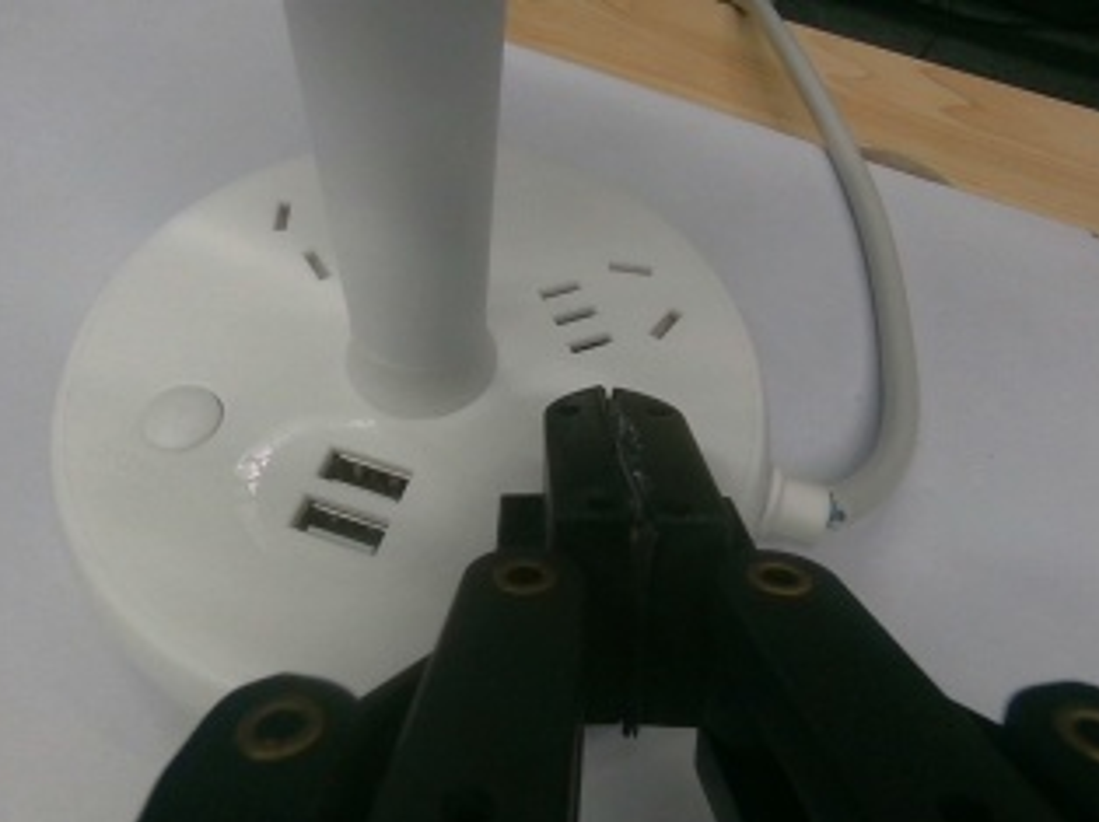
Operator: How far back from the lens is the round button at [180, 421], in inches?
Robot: 4.6 inches
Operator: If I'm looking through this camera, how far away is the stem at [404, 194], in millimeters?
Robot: 86 millimeters
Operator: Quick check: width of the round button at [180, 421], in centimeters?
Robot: 1.2 centimeters
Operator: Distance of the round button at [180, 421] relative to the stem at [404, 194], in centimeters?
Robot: 5.6 centimeters
